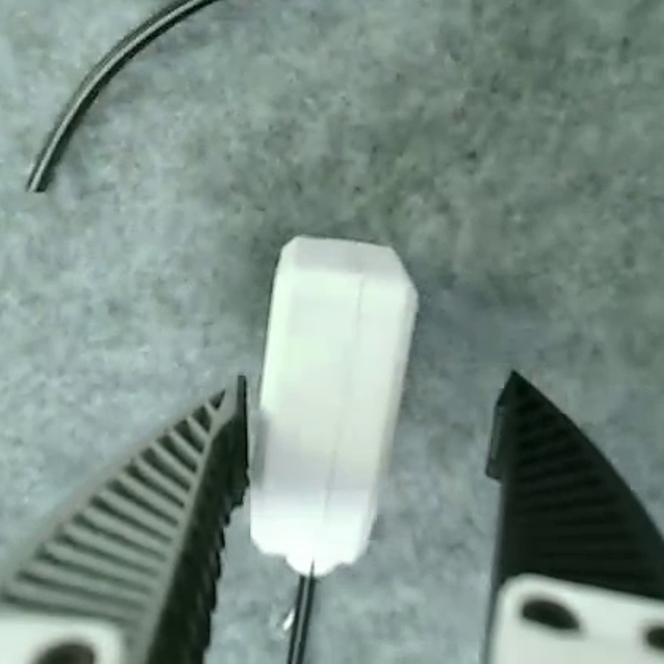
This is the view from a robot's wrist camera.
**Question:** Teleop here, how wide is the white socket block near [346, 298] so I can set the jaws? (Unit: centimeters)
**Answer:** 2.3 centimeters

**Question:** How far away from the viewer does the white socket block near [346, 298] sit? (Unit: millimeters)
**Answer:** 111 millimeters

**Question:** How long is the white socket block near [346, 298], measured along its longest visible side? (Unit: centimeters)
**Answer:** 5.9 centimeters

